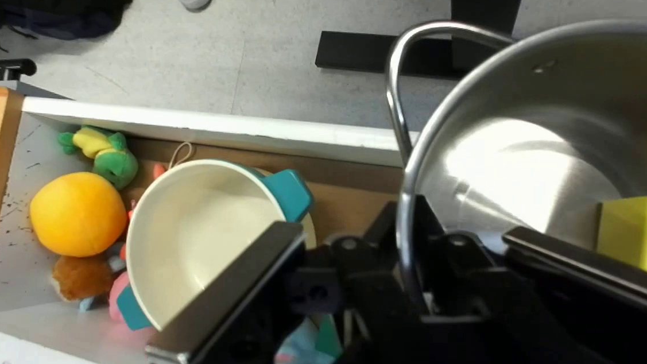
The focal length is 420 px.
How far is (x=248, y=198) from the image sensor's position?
32.8 cm

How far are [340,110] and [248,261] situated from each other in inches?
31.10

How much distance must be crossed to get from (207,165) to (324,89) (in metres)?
0.644

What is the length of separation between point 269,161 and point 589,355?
0.279 metres

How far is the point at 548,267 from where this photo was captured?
111 mm

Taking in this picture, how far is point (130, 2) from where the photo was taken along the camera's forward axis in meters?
1.049

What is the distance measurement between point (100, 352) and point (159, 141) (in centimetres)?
16.7

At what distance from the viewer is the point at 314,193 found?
32.3 cm

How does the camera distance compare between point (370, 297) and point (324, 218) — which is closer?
point (370, 297)

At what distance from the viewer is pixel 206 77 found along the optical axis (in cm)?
97.9

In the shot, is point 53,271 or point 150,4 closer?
point 53,271

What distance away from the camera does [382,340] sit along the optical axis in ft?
0.262

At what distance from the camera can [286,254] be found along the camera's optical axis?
0.383 feet

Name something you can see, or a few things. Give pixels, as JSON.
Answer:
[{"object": "pot", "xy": [602, 78]}]

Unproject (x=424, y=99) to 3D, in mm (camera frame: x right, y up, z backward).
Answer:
(203, 165, -838)

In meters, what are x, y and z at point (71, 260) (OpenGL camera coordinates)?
(-0.195, -0.061, -0.332)

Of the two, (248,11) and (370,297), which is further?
(248,11)

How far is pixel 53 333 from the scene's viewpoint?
0.286m
